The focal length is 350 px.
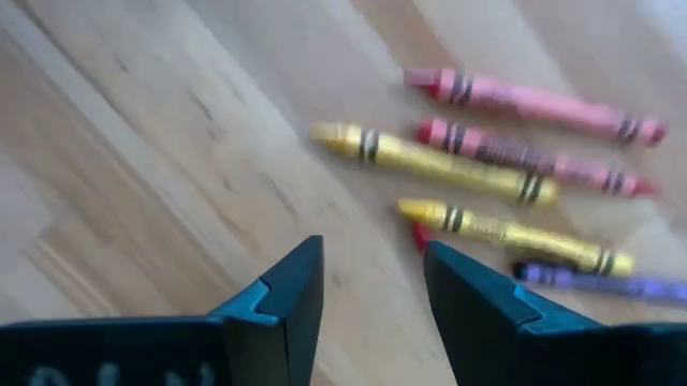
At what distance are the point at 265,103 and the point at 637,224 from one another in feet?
0.482

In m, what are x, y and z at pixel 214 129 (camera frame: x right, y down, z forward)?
(-0.050, -0.024, 0.127)

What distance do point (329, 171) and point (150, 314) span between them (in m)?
0.096

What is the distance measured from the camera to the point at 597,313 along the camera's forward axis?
14.0cm

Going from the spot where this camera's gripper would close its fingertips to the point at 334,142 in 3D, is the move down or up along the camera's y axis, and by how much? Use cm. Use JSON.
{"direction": "up", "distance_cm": 3.7}

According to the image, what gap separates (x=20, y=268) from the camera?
13.9cm

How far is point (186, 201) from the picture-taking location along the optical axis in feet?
0.436

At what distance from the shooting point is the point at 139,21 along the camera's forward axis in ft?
0.394

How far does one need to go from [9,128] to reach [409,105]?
0.485ft

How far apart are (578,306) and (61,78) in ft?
0.705

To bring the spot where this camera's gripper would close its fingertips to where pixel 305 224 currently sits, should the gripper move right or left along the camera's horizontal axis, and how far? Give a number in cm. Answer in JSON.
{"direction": "left", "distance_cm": 2.8}

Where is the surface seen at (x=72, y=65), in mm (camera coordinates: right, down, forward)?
(-100, -46, 123)

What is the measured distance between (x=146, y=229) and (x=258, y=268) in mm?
46

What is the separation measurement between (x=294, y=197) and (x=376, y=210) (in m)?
0.031

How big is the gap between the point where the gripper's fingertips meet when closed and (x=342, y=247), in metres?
0.030

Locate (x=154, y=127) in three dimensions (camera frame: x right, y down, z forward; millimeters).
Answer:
(-72, -25, 127)

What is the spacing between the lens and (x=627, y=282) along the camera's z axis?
0.132 metres

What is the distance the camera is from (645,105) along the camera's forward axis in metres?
0.124

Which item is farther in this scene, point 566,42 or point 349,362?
point 349,362

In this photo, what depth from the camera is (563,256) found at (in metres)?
0.129

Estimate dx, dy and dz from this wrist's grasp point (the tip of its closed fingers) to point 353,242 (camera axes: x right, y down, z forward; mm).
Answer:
(-9, 1, 26)

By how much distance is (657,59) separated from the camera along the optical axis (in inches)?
4.75

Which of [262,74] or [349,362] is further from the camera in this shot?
[349,362]

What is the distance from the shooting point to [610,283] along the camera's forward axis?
5.18 inches
